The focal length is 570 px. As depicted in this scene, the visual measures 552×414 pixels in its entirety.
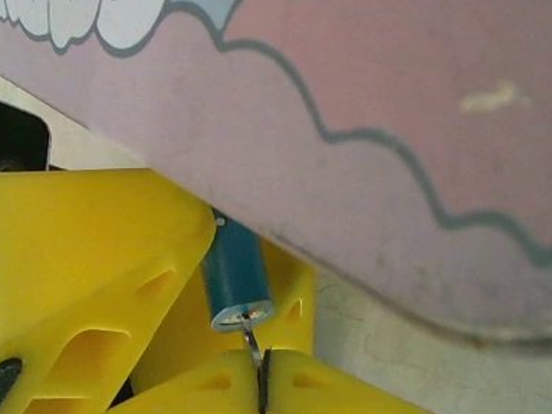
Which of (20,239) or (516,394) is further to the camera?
(516,394)

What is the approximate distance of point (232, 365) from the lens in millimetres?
85

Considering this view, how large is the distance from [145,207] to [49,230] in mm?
15

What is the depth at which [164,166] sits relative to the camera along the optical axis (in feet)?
0.226

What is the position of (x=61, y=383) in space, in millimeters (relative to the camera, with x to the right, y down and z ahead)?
(-32, 26, 84)

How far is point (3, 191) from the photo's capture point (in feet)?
0.290

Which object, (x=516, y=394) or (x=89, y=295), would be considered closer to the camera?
(x=89, y=295)

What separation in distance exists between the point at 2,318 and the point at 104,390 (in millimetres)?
22

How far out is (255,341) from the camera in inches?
4.28

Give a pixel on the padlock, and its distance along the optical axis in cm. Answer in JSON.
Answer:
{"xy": [233, 281], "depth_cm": 9.7}

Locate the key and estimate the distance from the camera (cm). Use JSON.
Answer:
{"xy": [253, 350], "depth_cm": 9.2}

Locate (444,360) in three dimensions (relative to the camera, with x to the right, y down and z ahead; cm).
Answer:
(3.5, 3.2, 12.2)

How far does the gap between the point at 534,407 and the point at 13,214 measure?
0.320 feet

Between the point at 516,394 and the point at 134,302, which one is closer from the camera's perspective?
the point at 134,302

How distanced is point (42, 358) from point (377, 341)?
0.081m

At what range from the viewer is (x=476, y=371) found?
0.382ft

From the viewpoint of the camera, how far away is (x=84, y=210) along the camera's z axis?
0.088 metres

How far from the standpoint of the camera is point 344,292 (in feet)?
0.469

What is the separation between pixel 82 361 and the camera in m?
0.087
